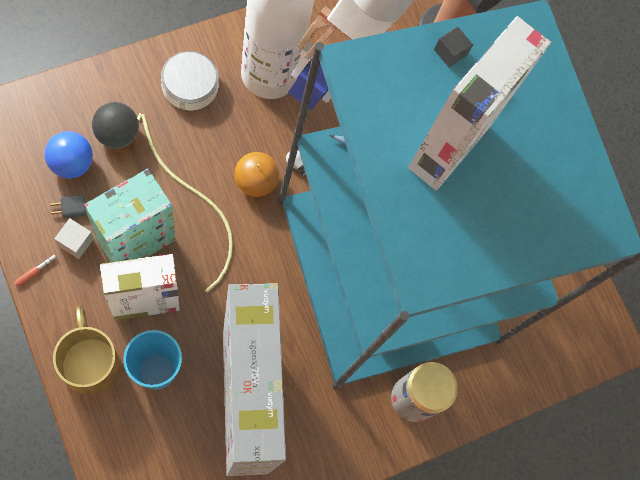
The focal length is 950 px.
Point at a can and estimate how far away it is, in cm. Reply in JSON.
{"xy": [189, 80], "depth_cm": 140.4}
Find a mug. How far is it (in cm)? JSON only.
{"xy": [86, 358], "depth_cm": 130.1}
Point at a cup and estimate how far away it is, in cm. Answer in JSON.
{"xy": [152, 359], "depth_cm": 131.2}
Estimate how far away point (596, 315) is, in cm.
141.2
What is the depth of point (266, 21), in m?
1.234
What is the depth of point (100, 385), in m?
1.246
